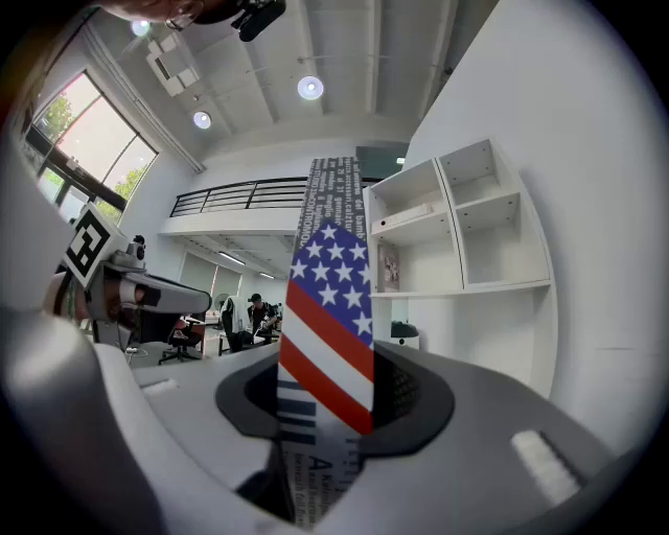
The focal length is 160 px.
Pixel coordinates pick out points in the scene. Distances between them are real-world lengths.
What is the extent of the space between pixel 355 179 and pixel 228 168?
5.118m

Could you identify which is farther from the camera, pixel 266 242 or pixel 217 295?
pixel 217 295

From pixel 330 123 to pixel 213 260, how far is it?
5.941m

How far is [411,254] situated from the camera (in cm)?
86.0

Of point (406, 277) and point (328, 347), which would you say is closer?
point (328, 347)

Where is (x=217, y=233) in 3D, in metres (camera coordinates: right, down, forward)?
(-2.433, -0.644, 2.789)

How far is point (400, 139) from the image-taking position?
297.1 centimetres

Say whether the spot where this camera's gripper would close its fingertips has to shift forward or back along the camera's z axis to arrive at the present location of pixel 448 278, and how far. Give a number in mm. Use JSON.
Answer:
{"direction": "forward", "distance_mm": 566}

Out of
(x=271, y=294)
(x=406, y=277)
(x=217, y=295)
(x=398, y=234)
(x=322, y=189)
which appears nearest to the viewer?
(x=322, y=189)

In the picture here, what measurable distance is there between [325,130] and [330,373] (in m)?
4.474

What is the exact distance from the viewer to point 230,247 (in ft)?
13.018

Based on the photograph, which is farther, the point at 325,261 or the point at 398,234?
the point at 398,234

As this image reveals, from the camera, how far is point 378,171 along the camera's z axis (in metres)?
3.495

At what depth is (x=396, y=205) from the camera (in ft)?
3.213

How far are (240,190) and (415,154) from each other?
11.512 ft

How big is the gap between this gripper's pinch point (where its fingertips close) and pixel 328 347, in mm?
41

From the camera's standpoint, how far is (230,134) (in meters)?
3.333

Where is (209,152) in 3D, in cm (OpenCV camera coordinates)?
(-389.3, -348.1, 346.2)

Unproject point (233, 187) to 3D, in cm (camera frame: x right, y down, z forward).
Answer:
(-243.8, -184.3, 316.6)

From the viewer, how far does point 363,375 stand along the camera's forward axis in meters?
0.063

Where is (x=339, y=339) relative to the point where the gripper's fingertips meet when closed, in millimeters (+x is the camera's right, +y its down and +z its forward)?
(9, -18, -36)

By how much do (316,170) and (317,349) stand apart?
134 millimetres

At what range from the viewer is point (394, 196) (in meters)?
0.917

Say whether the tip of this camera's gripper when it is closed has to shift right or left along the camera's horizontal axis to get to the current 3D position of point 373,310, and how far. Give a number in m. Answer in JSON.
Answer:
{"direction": "right", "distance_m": 0.190}

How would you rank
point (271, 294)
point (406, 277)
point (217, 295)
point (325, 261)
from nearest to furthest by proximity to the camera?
1. point (325, 261)
2. point (406, 277)
3. point (217, 295)
4. point (271, 294)

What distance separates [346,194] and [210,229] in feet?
12.319

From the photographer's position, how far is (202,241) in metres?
4.033
